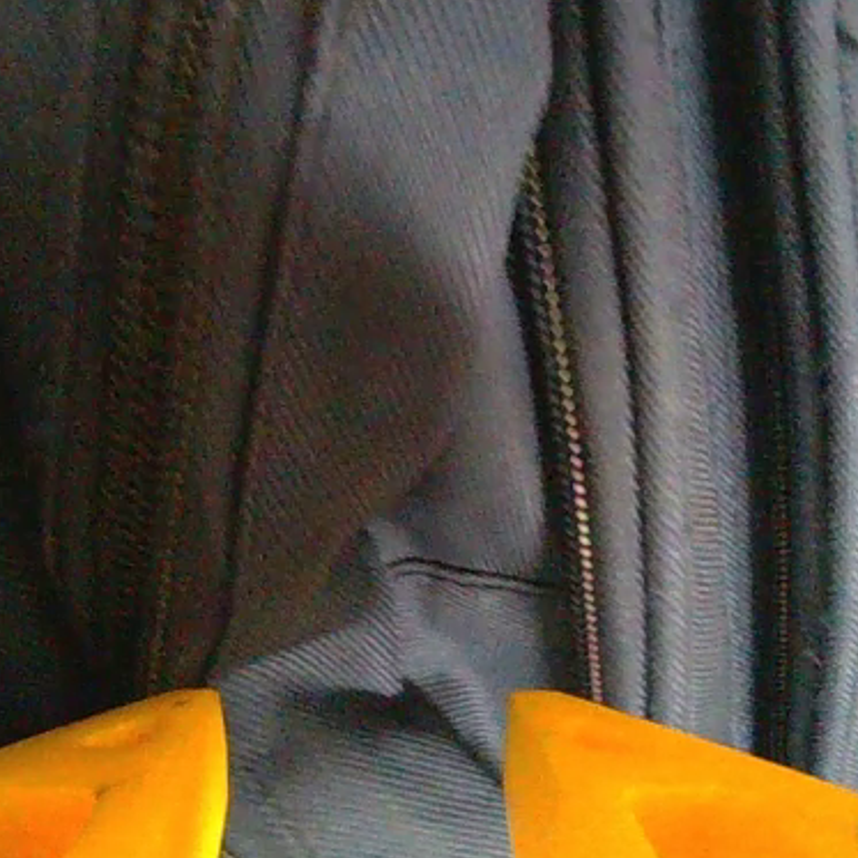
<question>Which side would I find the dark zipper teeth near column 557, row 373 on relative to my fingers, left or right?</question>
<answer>right</answer>
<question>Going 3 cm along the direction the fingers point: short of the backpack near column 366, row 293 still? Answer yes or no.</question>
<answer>No</answer>
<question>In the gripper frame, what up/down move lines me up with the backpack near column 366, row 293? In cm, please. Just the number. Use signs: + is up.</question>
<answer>4.4</answer>
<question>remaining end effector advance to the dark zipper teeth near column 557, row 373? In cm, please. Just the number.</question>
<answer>2.1</answer>
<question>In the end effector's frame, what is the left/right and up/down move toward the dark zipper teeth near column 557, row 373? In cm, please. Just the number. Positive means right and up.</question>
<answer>2.1, 3.1</answer>
